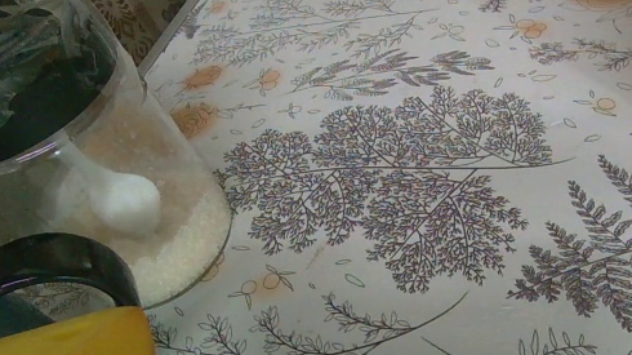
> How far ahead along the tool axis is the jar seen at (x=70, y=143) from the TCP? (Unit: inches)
Approx. 2.4 in.
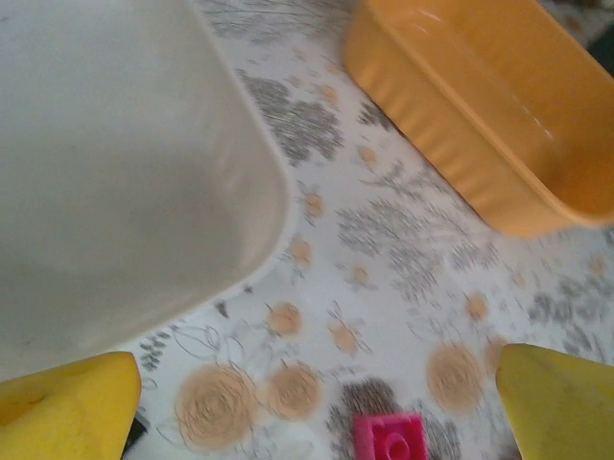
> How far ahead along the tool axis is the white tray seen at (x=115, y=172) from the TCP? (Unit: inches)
Approx. 5.4 in.
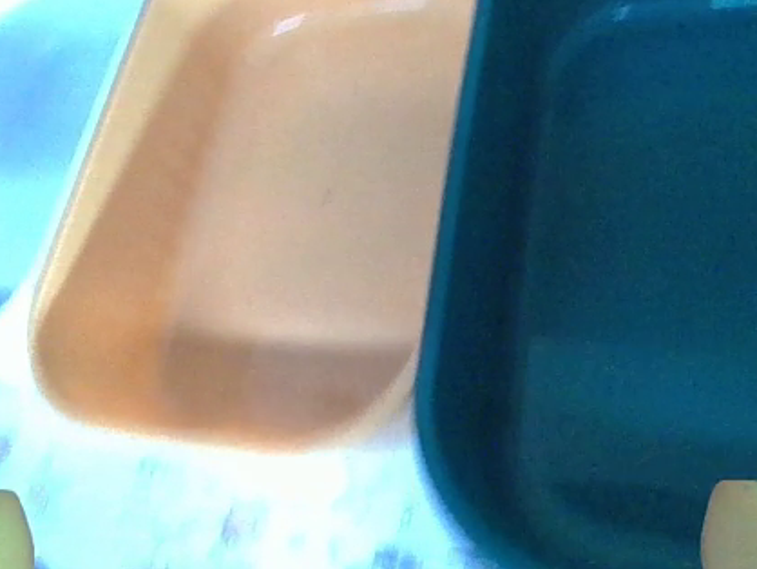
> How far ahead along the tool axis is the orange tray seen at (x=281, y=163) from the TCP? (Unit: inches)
Approx. 10.0 in.
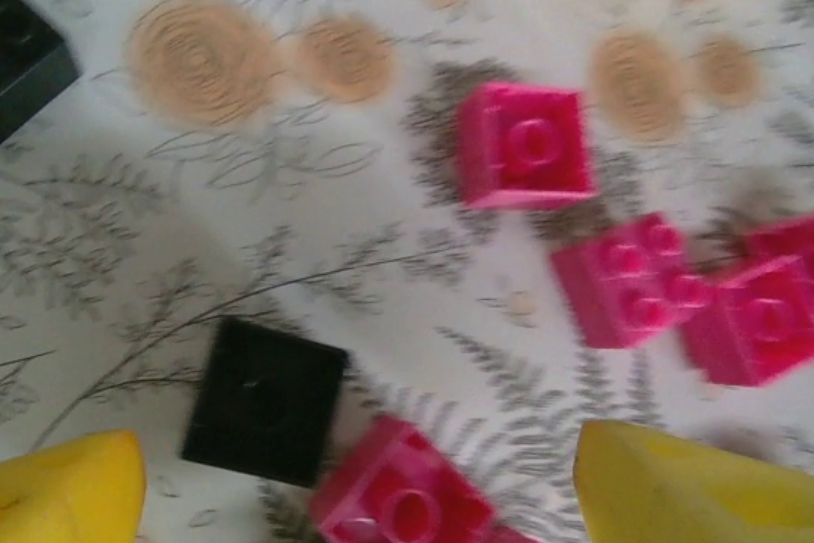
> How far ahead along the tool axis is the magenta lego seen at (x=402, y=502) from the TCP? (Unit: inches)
Approx. 1.0 in.
